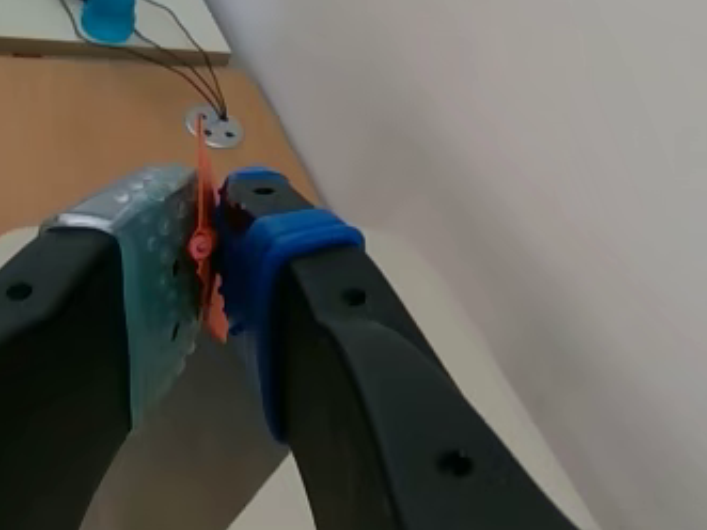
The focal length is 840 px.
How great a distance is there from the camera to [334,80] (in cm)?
99.3

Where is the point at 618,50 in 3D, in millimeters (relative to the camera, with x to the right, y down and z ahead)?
(217, -177, 689)

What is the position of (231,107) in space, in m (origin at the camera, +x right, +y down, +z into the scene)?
(-0.158, -0.203, 1.063)

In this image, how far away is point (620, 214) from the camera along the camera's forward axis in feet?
2.328

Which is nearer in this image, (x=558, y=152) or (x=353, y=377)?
(x=353, y=377)

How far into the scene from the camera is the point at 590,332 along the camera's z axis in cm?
74.6

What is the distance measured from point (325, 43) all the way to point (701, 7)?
481mm

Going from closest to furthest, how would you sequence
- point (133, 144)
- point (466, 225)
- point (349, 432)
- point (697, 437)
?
point (349, 432) → point (697, 437) → point (466, 225) → point (133, 144)

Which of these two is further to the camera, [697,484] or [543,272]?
[543,272]

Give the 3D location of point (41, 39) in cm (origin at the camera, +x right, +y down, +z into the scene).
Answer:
(-38.1, -27.5, 97.5)

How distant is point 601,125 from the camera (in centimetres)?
71.1

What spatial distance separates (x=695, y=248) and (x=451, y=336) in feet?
0.660

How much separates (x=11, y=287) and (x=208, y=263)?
41 millimetres

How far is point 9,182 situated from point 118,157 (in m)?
0.132

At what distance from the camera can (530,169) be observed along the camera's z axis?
77.6cm

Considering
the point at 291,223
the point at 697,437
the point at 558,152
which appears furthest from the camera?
the point at 558,152

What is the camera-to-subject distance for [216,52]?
3.661 feet

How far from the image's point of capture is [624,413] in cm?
72.8

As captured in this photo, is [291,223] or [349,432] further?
[291,223]

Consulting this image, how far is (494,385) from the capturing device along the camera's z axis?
623mm

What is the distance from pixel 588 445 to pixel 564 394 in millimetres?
47

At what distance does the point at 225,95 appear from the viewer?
1075 mm

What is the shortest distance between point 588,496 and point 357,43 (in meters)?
0.531
